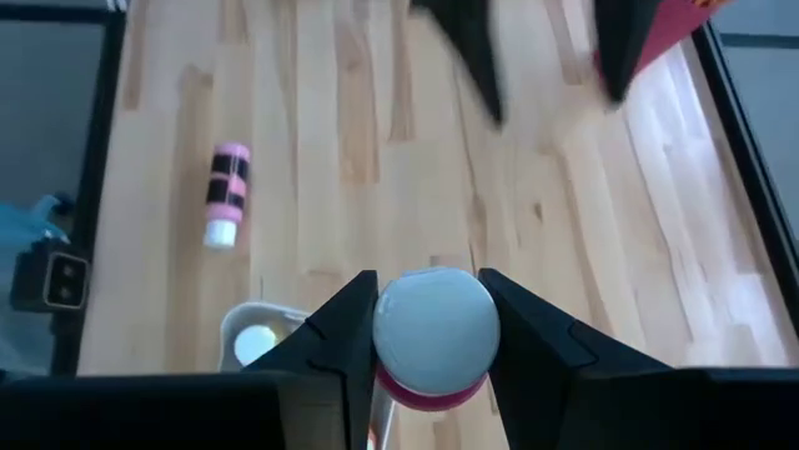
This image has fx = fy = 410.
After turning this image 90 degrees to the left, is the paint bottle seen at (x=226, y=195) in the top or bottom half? Bottom
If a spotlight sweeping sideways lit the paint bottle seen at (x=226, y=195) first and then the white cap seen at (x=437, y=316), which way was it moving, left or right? Right
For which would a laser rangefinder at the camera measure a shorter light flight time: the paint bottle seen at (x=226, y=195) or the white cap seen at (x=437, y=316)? The white cap
